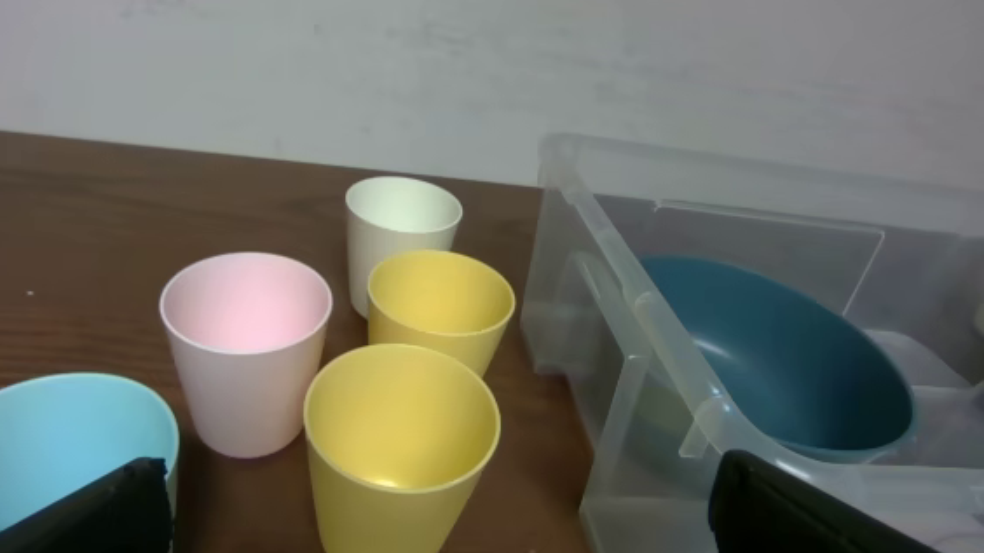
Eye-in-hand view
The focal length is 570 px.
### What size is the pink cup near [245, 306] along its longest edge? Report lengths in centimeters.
approx. 9.7 centimeters

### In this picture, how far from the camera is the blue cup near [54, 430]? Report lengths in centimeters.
approx. 20.8 centimeters

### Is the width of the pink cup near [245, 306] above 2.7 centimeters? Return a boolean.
true

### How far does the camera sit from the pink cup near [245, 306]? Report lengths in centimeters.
approx. 29.5 centimeters

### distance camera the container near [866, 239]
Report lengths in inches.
approx. 16.7 inches

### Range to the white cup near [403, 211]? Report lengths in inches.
approx. 15.3 inches

